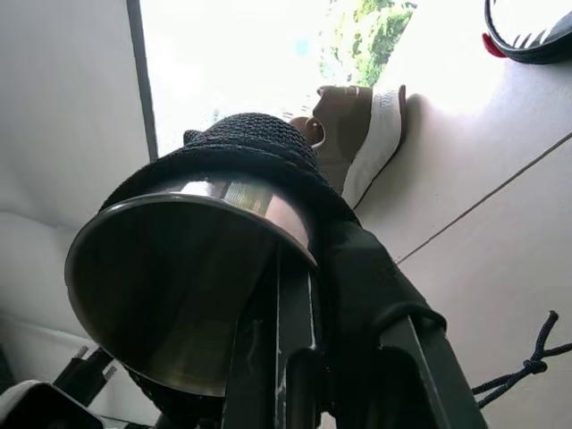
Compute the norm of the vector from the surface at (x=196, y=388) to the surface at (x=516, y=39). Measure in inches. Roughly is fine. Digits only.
11
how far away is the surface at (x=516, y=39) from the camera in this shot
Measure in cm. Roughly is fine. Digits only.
24
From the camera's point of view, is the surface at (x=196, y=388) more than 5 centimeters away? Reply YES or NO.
YES.
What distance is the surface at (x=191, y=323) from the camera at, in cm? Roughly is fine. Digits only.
11
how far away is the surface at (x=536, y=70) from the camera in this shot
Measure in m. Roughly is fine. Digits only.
0.22
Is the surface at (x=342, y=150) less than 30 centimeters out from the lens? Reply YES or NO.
NO.
